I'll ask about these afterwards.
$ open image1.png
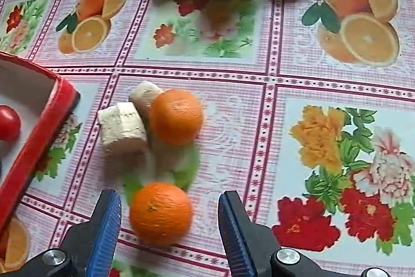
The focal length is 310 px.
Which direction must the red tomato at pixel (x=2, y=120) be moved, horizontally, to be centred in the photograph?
right

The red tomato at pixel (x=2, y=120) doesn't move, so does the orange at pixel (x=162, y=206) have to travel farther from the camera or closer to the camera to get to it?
farther

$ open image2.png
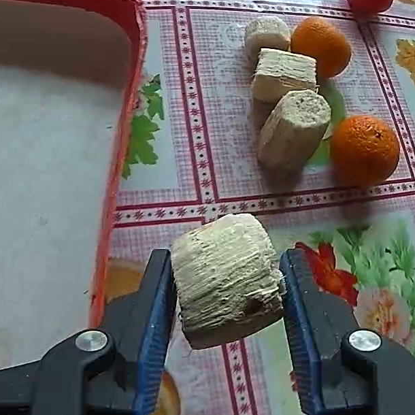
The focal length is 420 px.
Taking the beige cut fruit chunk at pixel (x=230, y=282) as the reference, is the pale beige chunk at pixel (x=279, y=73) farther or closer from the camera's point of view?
farther

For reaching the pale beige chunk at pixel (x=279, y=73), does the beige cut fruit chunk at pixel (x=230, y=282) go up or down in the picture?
up

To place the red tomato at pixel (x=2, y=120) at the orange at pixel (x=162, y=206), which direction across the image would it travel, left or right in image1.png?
right

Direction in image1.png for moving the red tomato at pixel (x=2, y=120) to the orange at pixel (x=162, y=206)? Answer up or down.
down

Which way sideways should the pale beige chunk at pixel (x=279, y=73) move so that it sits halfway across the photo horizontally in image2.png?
left

